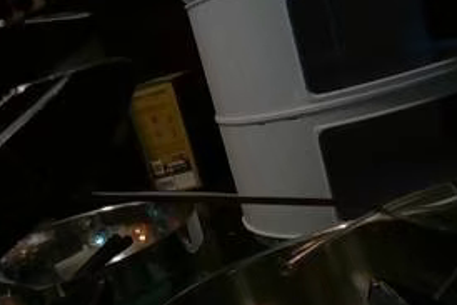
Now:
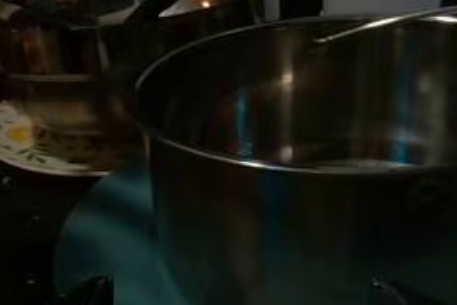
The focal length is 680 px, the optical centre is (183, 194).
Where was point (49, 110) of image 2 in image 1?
out of view
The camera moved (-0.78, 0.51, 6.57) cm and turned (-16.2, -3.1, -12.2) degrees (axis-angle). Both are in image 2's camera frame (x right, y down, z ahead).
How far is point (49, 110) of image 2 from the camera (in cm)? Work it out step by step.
Same point in image 1: out of view, so can't triangulate
Depth: about 33.9 cm
